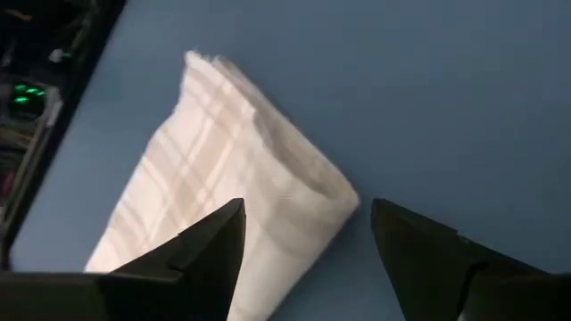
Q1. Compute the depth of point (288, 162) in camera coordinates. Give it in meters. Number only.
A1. 0.16

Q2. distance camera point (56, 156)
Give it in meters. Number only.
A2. 0.51

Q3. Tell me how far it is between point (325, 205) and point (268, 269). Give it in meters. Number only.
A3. 0.05

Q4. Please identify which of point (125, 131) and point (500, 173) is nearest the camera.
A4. point (500, 173)

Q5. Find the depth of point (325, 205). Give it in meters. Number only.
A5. 0.14

